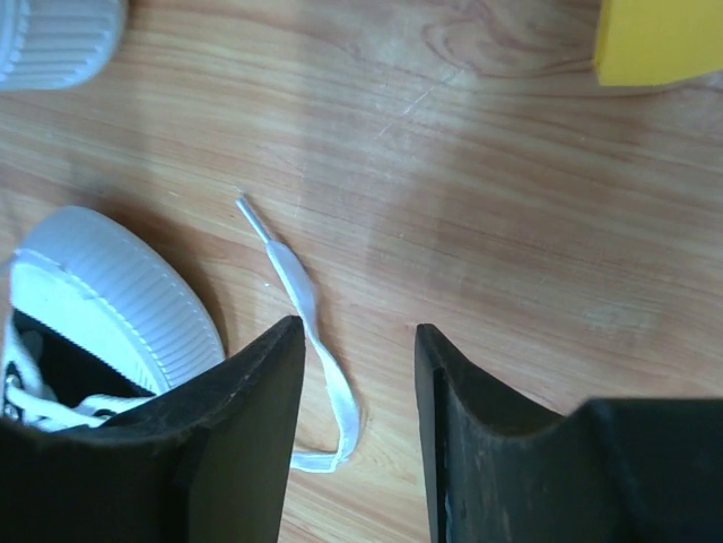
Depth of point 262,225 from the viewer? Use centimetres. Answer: 17.9cm.
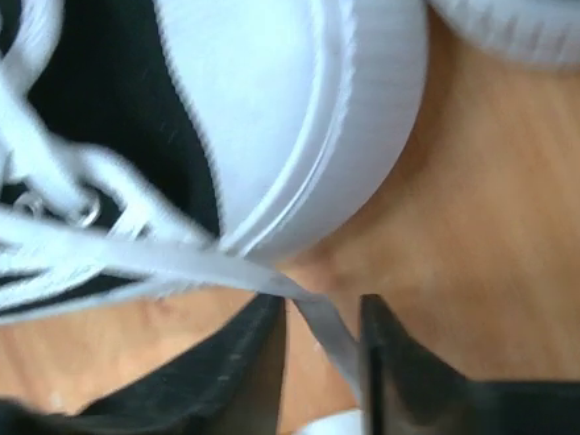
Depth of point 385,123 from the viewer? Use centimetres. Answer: 11.9cm.
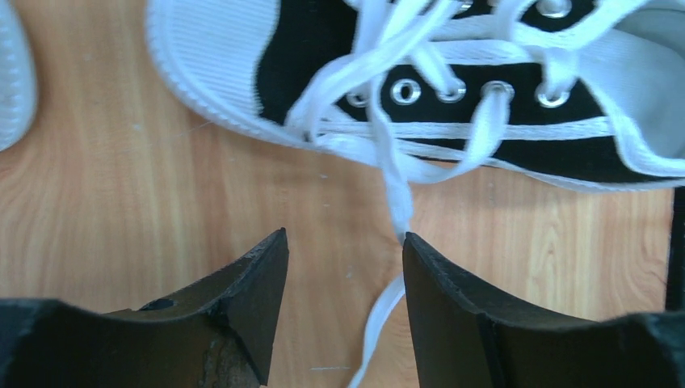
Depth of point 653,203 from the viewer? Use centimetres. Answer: 20.7cm.
